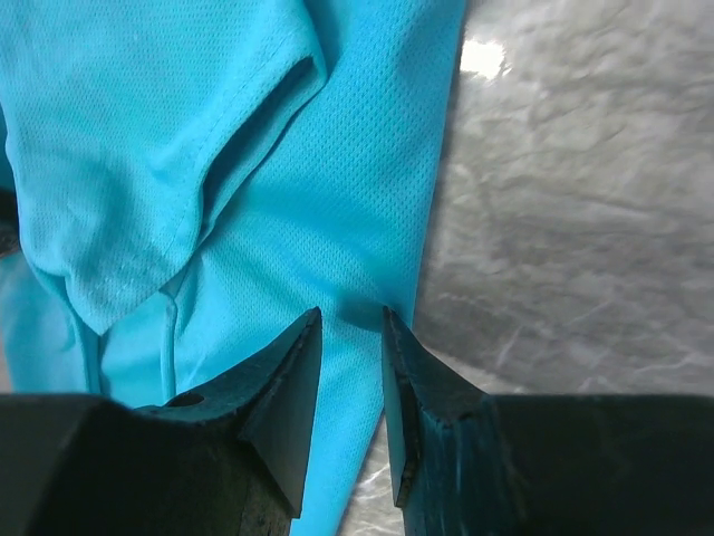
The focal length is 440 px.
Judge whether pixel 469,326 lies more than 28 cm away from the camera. No
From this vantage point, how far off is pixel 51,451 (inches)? Pixel 51,451 sits about 1.2 in away.
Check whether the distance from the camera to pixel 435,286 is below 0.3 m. Yes
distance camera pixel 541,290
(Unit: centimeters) About 12.5 cm from the camera.
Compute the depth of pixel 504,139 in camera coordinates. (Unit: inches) Close to 4.5 in.
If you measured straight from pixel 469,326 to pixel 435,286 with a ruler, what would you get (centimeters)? 1.7 cm or so.
